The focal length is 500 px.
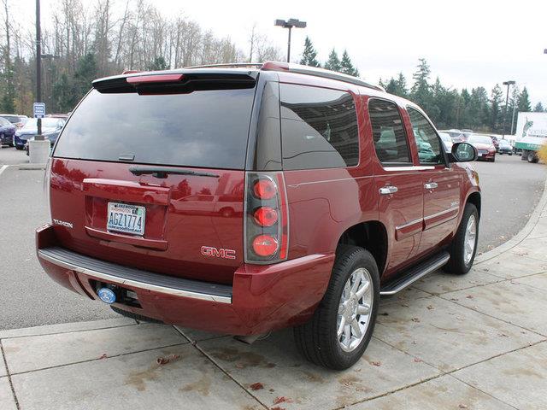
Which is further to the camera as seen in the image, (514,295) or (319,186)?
(514,295)

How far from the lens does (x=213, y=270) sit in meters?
2.80

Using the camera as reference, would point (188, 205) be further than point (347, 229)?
No

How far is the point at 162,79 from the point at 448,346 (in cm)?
290

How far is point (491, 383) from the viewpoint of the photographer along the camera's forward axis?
3395mm

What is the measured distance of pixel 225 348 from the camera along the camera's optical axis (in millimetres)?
3746

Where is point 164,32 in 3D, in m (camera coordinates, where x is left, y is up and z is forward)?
(13.73, 21.69, 63.50)

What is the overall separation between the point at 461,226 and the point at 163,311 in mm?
3878

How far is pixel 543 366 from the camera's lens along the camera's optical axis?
12.1ft

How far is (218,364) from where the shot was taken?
3484mm

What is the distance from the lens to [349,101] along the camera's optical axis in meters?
3.56

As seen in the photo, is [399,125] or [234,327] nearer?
[234,327]

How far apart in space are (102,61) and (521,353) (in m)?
60.7

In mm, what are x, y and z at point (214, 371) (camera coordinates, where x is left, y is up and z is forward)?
(393, -1115, 3383)

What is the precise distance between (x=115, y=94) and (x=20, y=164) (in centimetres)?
1535

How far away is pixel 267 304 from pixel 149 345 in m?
1.43

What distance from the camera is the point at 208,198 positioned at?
2723mm

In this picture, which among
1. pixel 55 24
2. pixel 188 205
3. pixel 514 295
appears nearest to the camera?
pixel 188 205

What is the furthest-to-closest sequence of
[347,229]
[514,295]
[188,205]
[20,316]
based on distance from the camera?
[514,295] → [20,316] → [347,229] → [188,205]

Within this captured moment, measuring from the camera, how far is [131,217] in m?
2.96

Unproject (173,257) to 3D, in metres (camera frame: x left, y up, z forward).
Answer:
(0.57, -0.30, 2.86)

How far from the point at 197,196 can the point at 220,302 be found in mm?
583

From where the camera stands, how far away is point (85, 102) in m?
3.62
